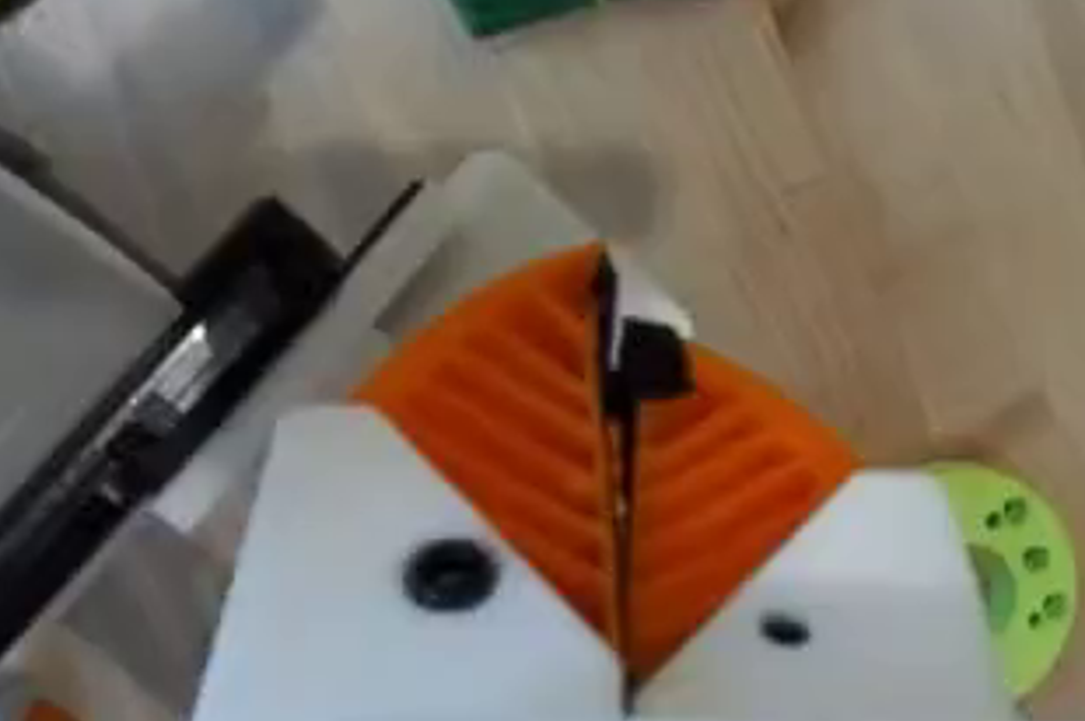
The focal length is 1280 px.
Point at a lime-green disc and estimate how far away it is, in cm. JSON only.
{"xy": [1009, 519], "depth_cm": 44.6}
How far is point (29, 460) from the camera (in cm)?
20.0
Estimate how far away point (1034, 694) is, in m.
0.467
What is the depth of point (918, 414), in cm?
45.1
